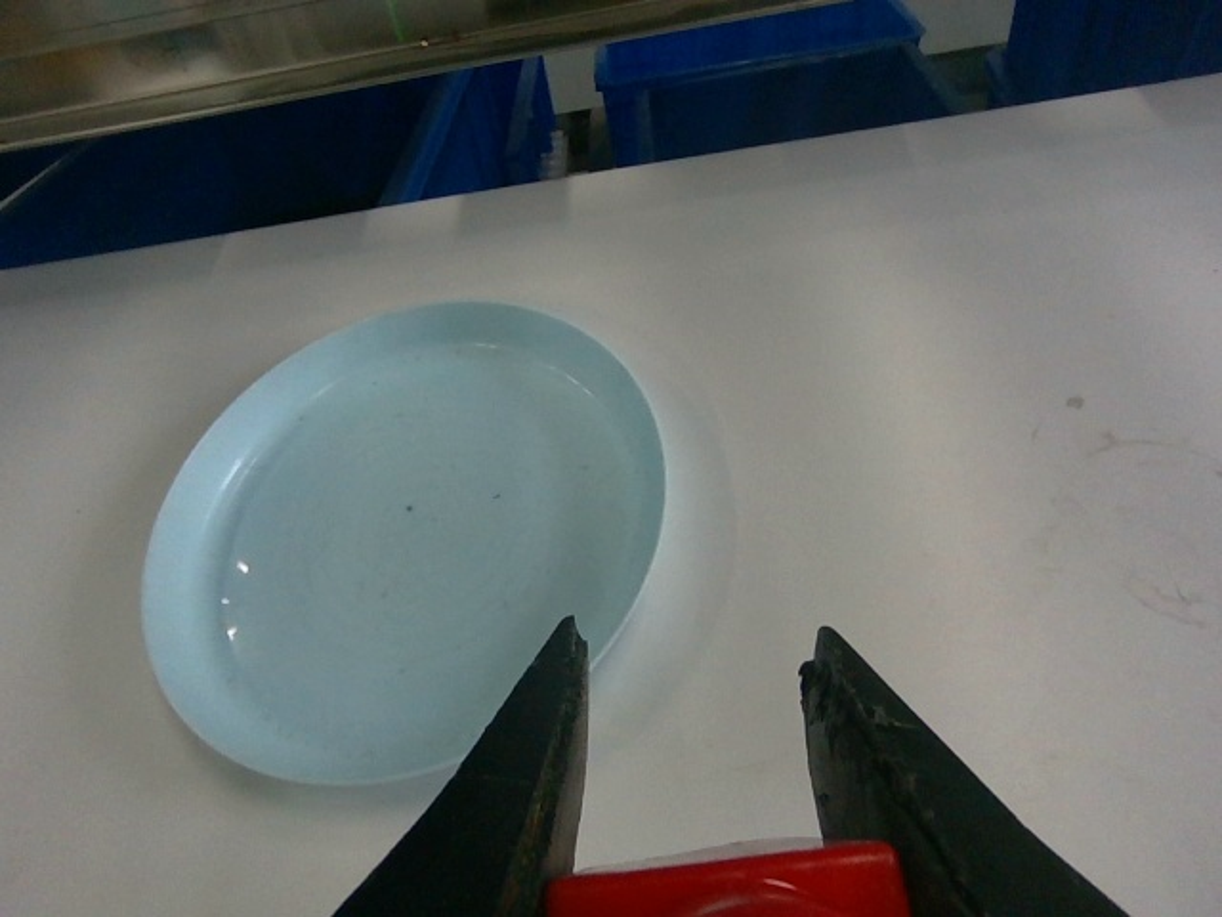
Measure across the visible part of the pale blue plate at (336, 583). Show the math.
Physical size ≈ 18.5 cm
Endpoints: (171, 704), (627, 373)
Apparent size = √((627 − 171)² + (704 − 373)²) = 563 px
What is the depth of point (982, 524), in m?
0.249
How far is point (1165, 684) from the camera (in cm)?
21.3
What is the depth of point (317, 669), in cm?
25.4
